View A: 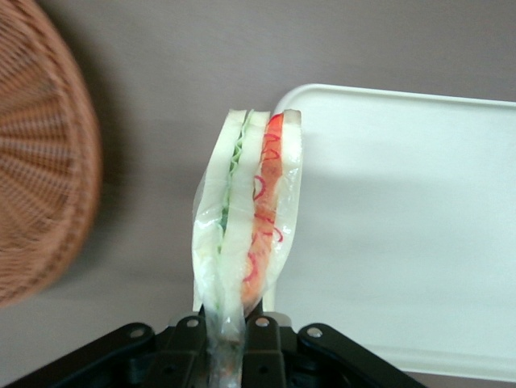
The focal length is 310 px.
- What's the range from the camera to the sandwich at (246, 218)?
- About 137 mm.
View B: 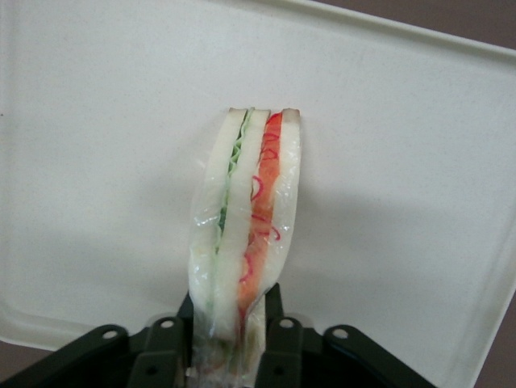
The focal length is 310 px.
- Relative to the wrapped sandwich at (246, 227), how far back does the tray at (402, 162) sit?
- About 67 mm.
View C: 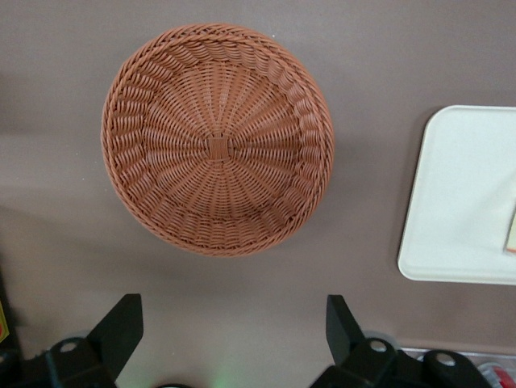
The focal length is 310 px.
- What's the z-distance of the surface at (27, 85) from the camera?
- About 428 mm.
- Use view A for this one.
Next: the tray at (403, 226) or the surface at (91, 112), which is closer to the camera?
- The surface at (91, 112).
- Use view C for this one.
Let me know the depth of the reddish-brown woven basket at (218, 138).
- About 426 mm.
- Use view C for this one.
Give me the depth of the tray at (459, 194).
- About 451 mm.
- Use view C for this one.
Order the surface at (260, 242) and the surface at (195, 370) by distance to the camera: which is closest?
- The surface at (260, 242).
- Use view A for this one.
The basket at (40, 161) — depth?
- About 272 mm.
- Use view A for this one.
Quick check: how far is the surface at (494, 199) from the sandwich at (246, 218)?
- About 260 mm.
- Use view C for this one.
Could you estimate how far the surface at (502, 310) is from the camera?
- About 518 mm.
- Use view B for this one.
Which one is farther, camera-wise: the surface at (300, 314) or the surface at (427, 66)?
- The surface at (300, 314).
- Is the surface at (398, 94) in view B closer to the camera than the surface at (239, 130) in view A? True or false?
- False.
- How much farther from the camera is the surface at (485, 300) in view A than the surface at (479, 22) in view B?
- 113 mm.
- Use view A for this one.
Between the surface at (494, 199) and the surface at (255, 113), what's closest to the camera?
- The surface at (255, 113).
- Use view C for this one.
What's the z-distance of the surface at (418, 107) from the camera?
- About 413 mm.
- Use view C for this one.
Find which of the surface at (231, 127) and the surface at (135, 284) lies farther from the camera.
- The surface at (135, 284).
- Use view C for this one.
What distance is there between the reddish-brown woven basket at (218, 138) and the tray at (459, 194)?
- About 355 mm.
